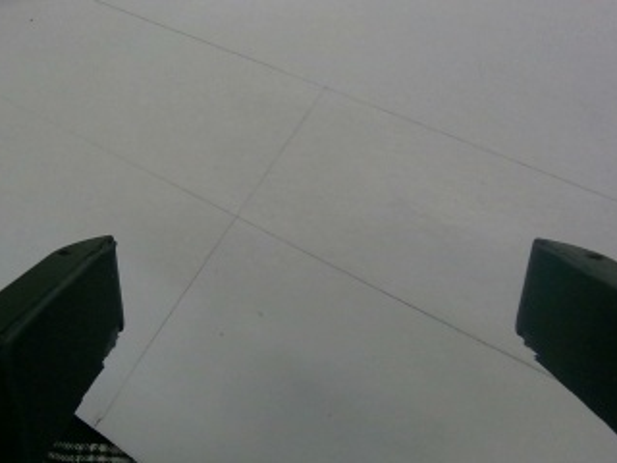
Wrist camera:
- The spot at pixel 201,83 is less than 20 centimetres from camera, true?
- No
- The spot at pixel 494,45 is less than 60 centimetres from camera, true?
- Yes
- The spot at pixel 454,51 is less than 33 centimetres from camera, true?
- Yes
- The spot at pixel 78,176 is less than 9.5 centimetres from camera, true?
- No
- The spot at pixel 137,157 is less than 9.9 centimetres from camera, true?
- No
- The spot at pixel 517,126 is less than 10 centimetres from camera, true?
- No
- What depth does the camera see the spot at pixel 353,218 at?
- 20.3 centimetres
